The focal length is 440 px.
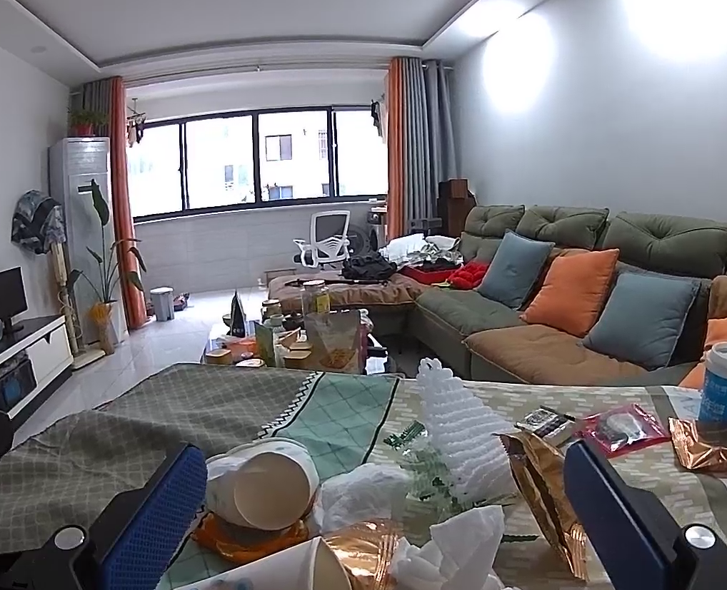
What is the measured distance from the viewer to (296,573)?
13.6cm

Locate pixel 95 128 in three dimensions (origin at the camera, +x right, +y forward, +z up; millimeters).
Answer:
(-2280, 3037, 1440)

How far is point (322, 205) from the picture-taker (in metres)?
5.023

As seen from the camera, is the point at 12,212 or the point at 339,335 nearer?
the point at 339,335

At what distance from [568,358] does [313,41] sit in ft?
10.379

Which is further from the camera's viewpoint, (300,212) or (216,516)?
(300,212)

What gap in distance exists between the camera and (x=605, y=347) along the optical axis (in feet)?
4.596

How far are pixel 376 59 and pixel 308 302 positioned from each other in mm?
2797

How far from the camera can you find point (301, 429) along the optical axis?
0.380 meters

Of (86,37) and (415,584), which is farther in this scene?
(86,37)

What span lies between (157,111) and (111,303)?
2666 mm

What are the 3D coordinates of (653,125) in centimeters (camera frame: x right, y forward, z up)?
(135.5, 163.5, 83.2)

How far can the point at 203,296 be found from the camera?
460.8 cm

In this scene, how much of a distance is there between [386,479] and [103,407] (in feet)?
1.141

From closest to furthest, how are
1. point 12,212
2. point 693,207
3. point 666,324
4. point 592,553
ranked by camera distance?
point 592,553
point 666,324
point 693,207
point 12,212

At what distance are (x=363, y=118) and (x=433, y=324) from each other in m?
3.668

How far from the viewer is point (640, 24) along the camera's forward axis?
5.110 feet

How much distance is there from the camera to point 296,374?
1.553ft

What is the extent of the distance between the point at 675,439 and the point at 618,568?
0.329 metres

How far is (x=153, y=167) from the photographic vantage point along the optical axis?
4.630 metres

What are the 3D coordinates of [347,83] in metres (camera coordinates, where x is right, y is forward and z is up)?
(-0.205, 4.680, 2.451)

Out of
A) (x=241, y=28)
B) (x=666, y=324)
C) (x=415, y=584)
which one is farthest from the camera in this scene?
(x=241, y=28)

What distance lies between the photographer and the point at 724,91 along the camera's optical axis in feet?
3.871
